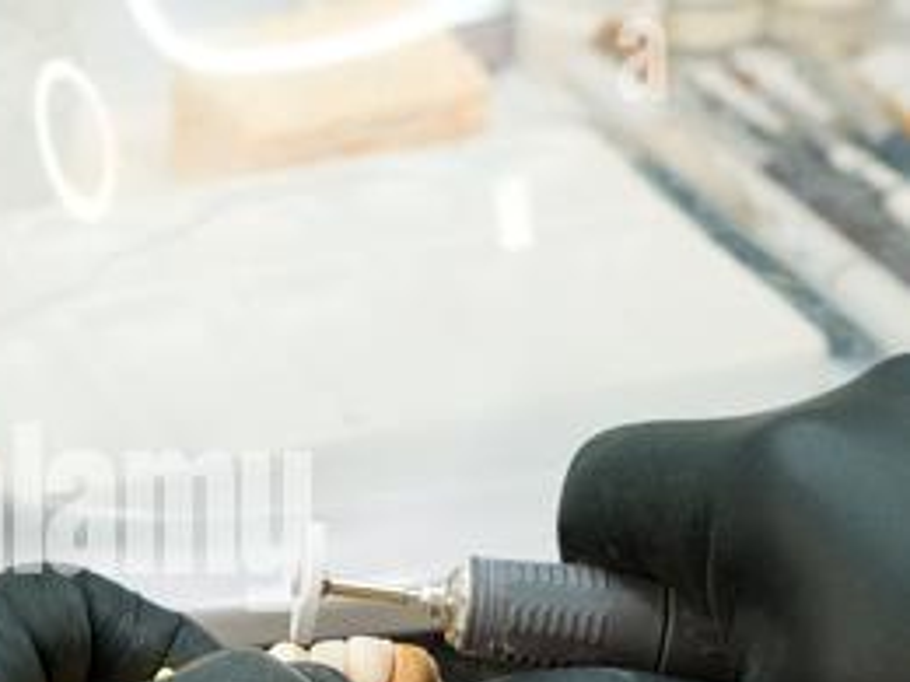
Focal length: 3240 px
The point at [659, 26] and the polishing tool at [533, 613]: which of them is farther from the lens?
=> The point at [659, 26].
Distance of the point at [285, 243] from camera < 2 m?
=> Yep.
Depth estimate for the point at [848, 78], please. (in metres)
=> 0.943 m.
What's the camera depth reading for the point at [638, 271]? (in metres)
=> 0.866 m.
